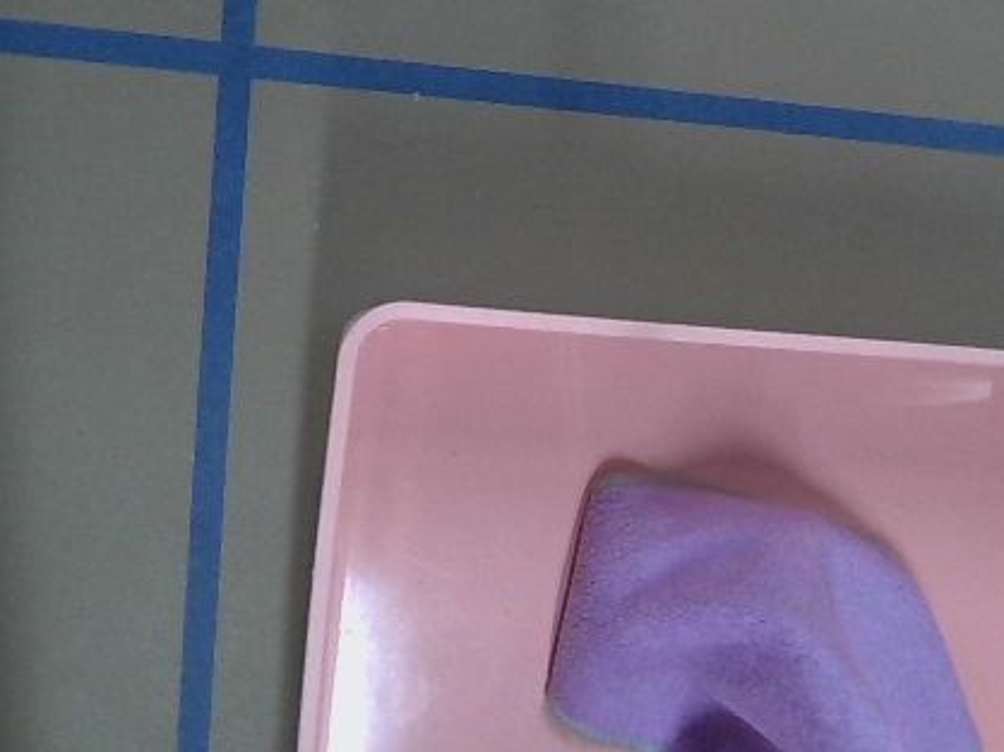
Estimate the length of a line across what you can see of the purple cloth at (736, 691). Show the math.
True span: about 14.6 cm
Endpoints: (548, 691), (961, 691)
Span in pixels = 961 - 548 = 413 px
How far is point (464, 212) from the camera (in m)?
0.360
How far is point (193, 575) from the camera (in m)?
0.356
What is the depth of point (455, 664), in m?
0.375
